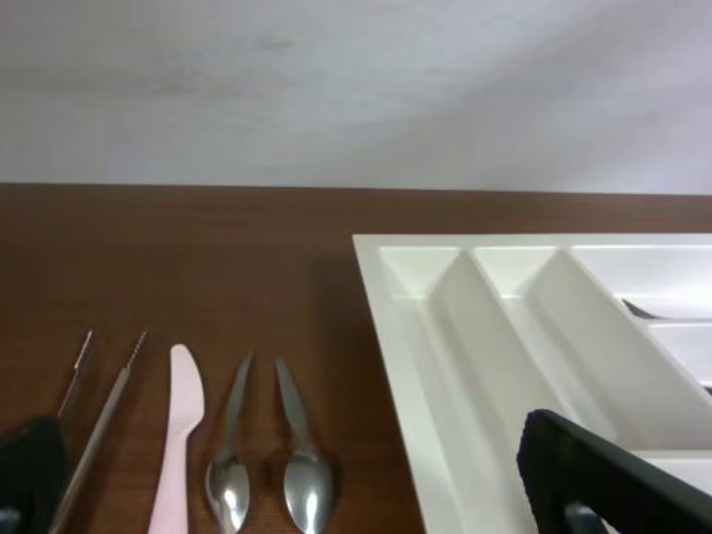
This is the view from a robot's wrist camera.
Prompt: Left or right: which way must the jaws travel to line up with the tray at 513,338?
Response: Going by the photo, right.

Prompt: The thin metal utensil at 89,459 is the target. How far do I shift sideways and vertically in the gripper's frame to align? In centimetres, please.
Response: It's 12.0 centimetres to the left and 15.1 centimetres down.

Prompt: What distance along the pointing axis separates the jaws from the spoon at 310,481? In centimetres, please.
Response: 10.8 centimetres.

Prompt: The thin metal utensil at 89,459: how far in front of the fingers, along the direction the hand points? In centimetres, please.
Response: 13.1 centimetres ahead.

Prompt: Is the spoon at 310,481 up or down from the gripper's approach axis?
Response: For pointing at the spoon at 310,481, the required vertical shift in the gripper's own frame is down.

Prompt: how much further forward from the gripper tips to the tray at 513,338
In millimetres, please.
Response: Approx. 192 millimetres.

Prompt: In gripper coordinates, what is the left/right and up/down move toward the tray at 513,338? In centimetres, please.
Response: To line the gripper up with the tray at 513,338 in its own frame, it should move 14.3 centimetres to the right and 10.8 centimetres down.

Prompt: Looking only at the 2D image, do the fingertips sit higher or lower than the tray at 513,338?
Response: In the 2D image, the fingertips appear lower than the tray at 513,338.

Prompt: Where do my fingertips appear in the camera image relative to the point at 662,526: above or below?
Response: The fingertips appear above the point at 662,526 in the camera image.

